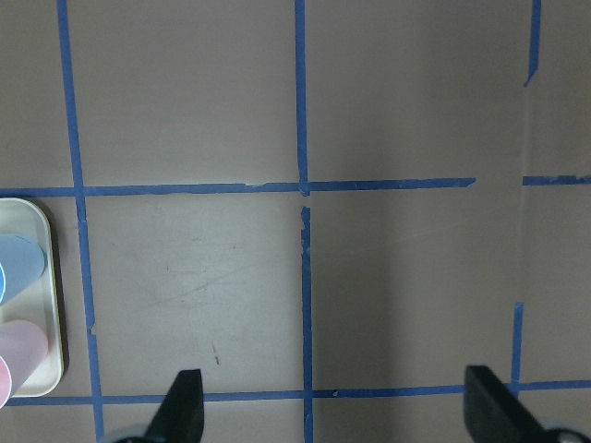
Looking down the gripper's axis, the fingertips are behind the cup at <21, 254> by 27 centimetres.
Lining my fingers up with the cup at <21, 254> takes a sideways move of 29 centimetres left.
